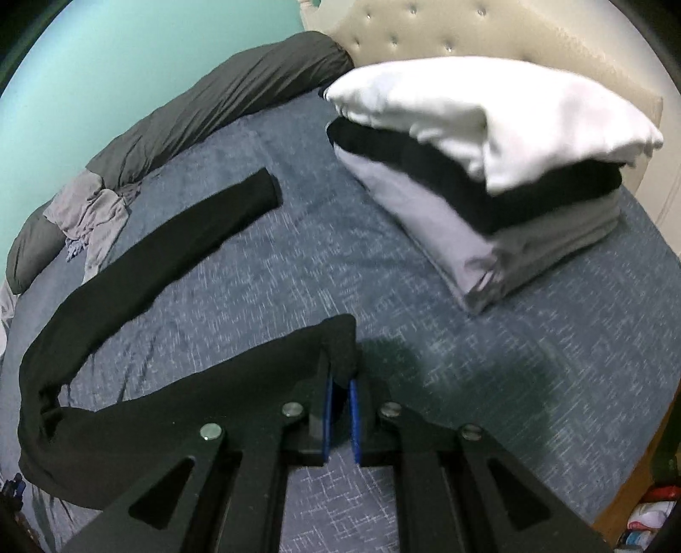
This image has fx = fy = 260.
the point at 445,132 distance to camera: 10.1 centimeters.
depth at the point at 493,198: 11.7 centimeters.
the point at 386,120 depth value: 17.2 centimeters.
